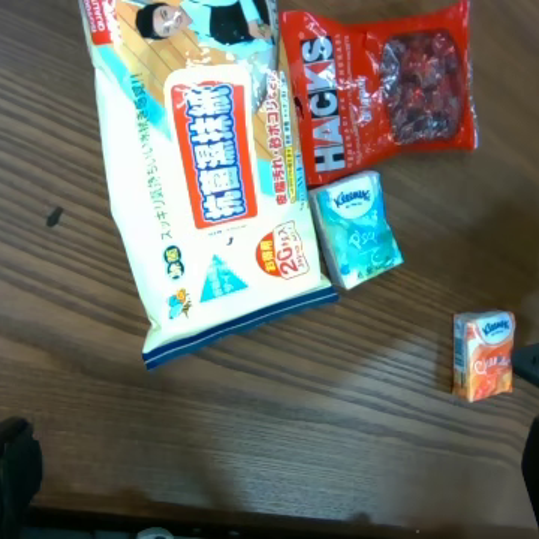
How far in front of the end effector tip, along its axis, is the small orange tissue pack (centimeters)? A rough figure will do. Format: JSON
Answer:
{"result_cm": 27}
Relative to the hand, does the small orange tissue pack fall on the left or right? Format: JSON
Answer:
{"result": "right"}
